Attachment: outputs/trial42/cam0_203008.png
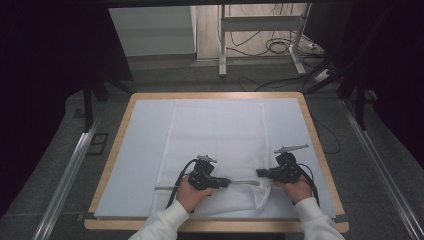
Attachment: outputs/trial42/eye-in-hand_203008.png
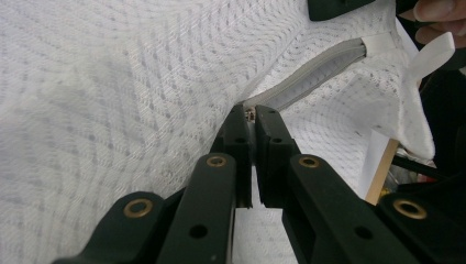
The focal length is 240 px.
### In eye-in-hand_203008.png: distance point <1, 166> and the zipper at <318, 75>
0.158 metres.

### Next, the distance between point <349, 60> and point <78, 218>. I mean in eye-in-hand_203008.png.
0.168 metres.

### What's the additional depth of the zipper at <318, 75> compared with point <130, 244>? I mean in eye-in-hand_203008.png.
0.103 metres.

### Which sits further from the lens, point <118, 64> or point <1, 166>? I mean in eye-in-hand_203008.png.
Point <118, 64>.

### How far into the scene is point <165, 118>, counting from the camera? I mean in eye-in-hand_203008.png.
0.109 metres.

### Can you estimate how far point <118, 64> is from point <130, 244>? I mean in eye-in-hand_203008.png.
0.081 metres.

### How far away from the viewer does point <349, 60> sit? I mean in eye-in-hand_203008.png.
0.155 metres.

